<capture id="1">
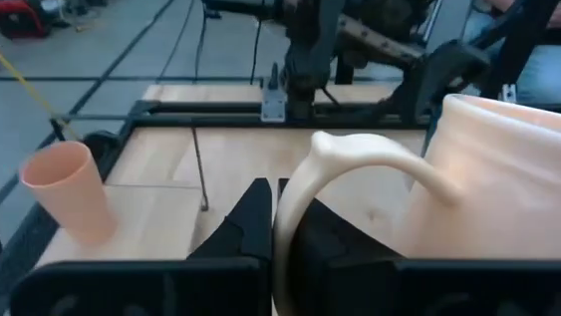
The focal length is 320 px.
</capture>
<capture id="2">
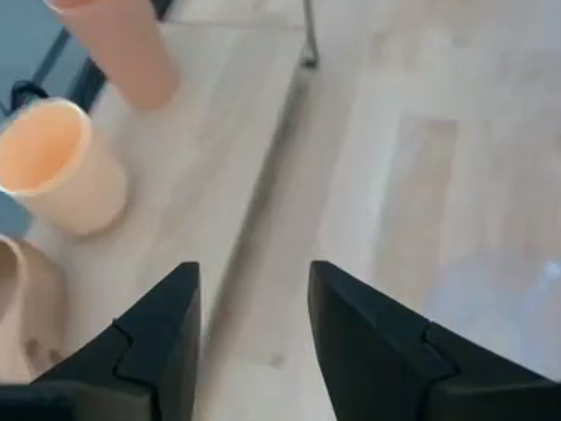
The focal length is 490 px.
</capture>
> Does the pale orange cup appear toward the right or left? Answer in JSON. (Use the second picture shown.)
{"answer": "left"}
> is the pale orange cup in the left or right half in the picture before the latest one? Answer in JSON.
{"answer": "left"}
